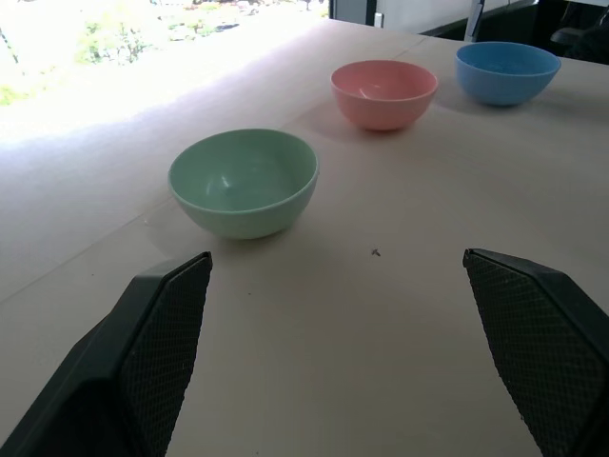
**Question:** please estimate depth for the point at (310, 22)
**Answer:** 86.7 cm

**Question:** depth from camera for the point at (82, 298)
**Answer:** 29.0 cm

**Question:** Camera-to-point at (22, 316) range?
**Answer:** 27.8 cm

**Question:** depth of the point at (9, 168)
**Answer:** 44.0 cm

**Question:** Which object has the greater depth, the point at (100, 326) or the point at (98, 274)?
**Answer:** The point at (98, 274)

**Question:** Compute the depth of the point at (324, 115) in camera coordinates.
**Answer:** 50.3 cm

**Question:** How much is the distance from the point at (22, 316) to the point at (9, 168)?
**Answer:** 25.5 cm

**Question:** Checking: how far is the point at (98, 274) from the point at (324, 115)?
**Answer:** 33.7 cm

